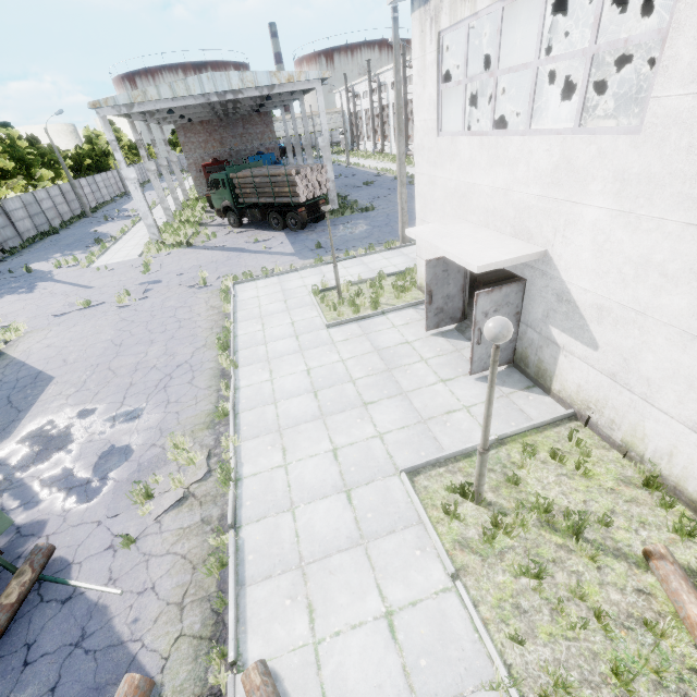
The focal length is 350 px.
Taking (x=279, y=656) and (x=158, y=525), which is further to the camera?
(x=158, y=525)

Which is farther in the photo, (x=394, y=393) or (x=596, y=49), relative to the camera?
(x=394, y=393)

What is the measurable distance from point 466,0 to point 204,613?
38.7 feet

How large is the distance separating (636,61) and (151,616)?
18422 millimetres

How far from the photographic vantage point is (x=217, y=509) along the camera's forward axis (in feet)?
20.8

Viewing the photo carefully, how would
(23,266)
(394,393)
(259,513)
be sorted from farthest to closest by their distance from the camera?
(23,266) → (394,393) → (259,513)

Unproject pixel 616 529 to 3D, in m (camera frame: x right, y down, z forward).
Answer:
(3.99, 2.70, 5.18)

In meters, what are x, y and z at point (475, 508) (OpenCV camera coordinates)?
(2.09, 2.63, 5.74)

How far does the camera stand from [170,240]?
82.6 ft

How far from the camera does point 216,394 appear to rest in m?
9.20

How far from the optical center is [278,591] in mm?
5070

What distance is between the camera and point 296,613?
15.8 feet

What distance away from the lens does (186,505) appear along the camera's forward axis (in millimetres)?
6477

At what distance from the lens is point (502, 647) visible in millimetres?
4242

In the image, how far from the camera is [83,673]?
4559mm

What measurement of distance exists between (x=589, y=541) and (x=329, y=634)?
3.92 m

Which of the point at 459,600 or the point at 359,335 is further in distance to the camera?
the point at 359,335

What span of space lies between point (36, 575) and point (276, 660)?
4.19m

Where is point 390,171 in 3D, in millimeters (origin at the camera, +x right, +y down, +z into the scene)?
(4658, -19662, 38719)

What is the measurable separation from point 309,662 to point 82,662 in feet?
10.2

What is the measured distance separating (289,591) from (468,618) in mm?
2479

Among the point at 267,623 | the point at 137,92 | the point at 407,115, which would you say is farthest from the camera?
the point at 407,115

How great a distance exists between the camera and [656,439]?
5504 millimetres
